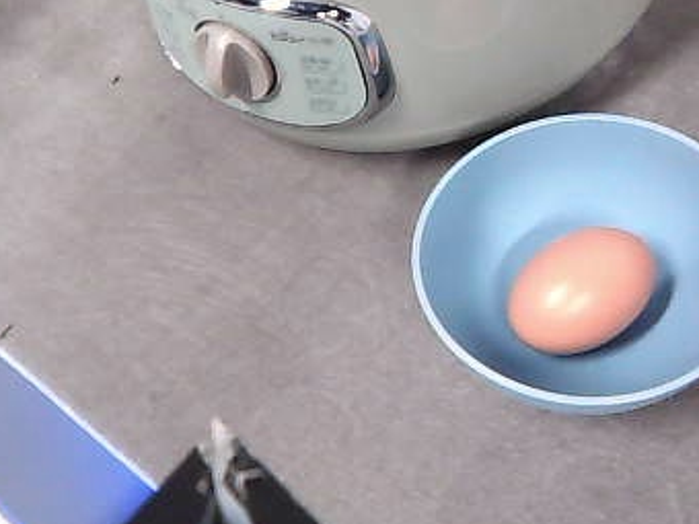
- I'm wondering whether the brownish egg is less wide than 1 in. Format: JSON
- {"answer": false}
